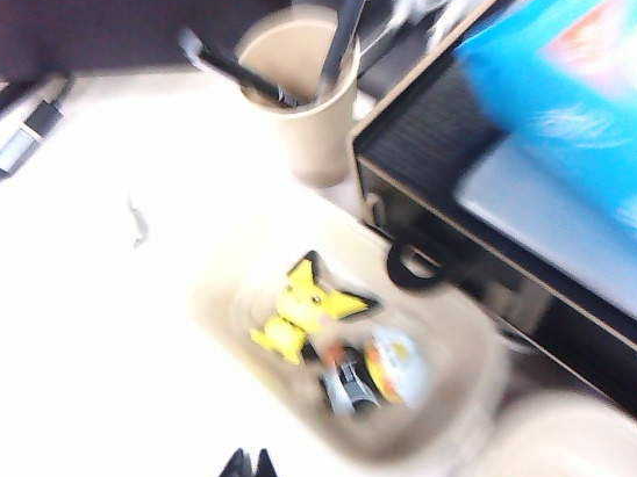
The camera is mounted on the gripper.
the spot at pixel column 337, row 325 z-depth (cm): 34
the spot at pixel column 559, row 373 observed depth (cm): 30
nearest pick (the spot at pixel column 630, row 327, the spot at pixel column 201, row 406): spot at pixel column 630, row 327
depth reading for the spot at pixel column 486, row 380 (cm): 27
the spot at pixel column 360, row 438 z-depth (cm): 30
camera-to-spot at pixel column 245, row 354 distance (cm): 34
